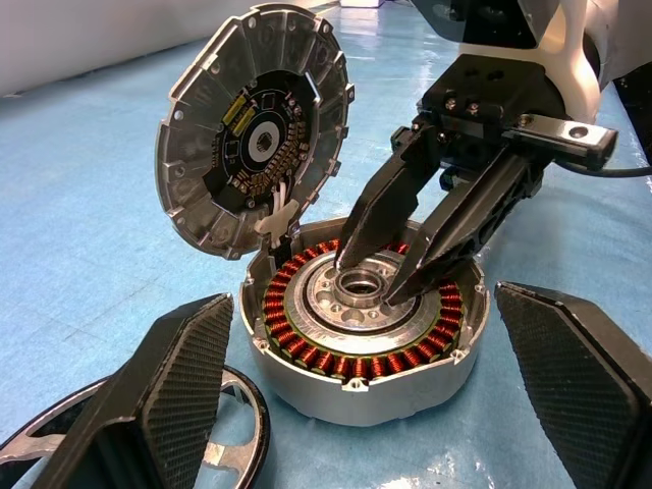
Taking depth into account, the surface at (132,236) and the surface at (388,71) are 389 mm apart.
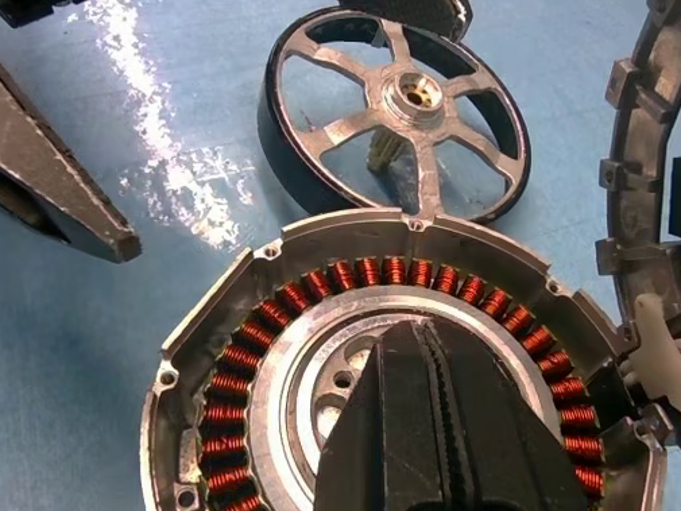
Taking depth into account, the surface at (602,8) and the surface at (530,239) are 149 mm apart.
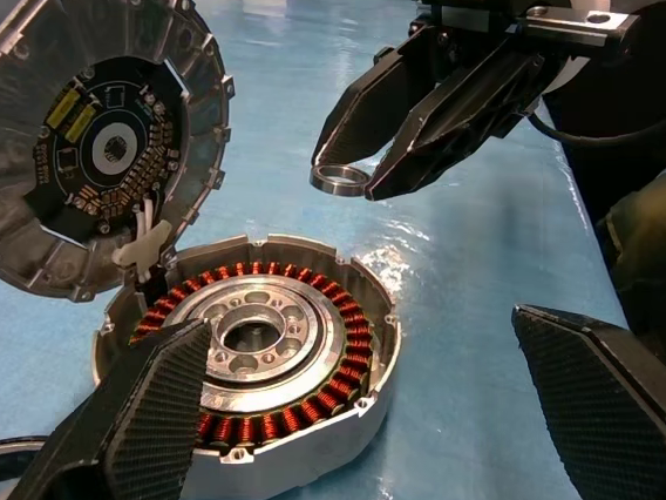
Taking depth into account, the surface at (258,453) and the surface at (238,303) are 56 mm apart.
